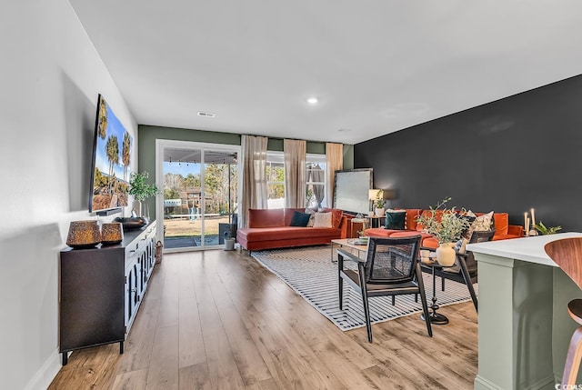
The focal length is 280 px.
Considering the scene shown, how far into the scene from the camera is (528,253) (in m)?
1.37

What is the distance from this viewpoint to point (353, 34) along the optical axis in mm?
2527

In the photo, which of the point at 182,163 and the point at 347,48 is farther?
the point at 182,163

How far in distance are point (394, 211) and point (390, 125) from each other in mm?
1809

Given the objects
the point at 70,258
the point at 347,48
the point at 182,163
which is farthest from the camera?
the point at 182,163

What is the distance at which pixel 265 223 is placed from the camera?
247 inches

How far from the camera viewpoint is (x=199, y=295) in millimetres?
3283

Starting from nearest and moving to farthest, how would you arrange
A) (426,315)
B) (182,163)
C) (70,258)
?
(70,258)
(426,315)
(182,163)

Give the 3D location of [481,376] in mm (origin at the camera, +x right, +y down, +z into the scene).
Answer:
(1090, 1040, 1598)

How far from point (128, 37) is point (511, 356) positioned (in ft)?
12.0

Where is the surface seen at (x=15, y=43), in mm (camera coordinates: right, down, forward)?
(-1422, -783, 1439)

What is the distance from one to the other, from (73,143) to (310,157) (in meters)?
5.74

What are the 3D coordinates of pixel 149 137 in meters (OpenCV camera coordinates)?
(-2.90, -1.18, 5.73)

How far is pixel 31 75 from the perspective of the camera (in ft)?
5.21

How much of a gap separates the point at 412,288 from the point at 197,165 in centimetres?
509

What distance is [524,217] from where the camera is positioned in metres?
4.04

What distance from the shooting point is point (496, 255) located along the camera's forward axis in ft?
4.99

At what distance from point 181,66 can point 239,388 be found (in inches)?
123

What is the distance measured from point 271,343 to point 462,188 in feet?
14.5

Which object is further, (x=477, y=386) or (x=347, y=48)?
(x=347, y=48)

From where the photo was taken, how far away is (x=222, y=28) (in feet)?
8.01

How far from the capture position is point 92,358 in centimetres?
203

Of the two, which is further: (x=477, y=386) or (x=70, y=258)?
(x=70, y=258)
